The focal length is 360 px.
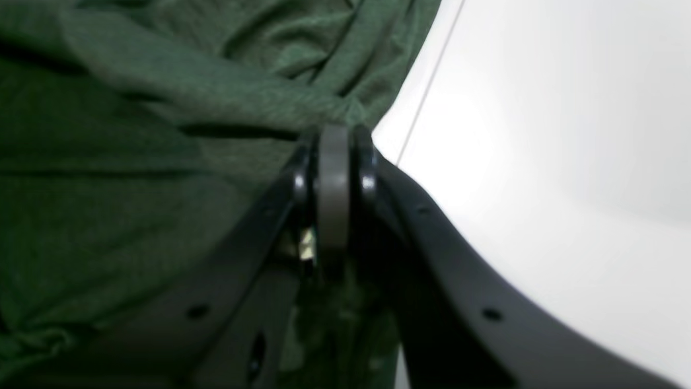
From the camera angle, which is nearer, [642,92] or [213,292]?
[213,292]

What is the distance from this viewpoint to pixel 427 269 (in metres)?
0.067

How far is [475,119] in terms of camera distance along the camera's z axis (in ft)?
0.696

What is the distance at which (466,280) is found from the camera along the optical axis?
0.063 m

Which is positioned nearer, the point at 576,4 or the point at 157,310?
the point at 157,310

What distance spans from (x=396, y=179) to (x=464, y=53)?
159 mm

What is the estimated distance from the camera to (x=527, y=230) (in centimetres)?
20.1

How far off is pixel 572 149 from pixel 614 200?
0.113 ft

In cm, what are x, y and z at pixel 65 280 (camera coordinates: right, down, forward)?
(-15.9, 4.9, 20.4)

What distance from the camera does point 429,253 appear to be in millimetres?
70

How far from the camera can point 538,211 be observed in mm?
202

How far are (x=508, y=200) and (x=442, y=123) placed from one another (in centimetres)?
5.8

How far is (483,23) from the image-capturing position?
21.8 centimetres

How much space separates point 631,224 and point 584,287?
43 millimetres

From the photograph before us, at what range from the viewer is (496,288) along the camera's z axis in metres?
0.062

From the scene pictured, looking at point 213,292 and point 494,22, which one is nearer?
point 213,292

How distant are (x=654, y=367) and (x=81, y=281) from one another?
1.011 ft

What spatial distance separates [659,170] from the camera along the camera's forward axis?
0.642 ft

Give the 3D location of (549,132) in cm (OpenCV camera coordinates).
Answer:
(11.6, -3.5, 20.6)

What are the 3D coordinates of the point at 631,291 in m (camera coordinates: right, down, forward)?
(0.150, 0.051, 0.191)

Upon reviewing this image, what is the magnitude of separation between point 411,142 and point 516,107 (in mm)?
63
